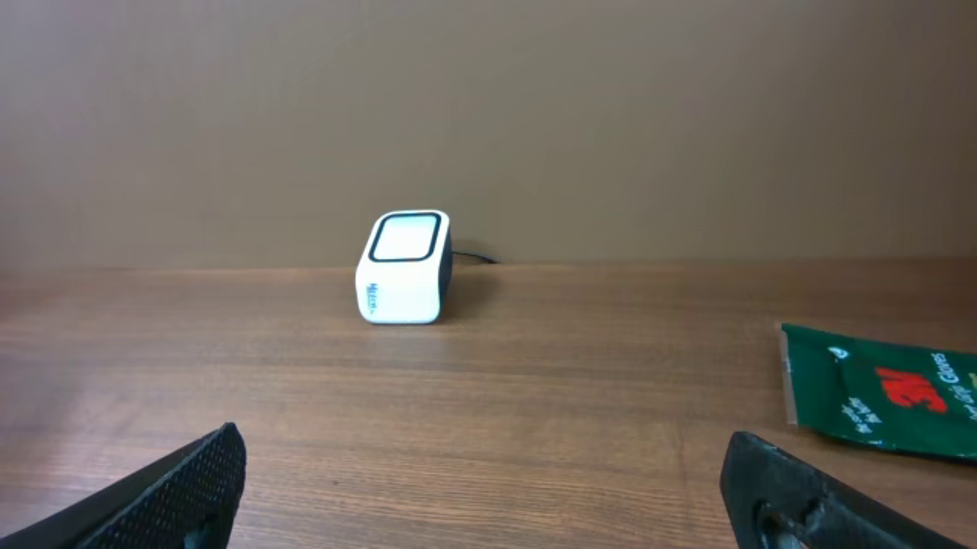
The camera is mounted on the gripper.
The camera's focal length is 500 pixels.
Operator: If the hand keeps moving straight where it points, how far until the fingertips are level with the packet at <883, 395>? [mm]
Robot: 209 millimetres
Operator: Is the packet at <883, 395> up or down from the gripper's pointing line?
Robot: Down
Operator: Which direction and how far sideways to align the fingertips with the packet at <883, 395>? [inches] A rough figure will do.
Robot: Right by 11 inches
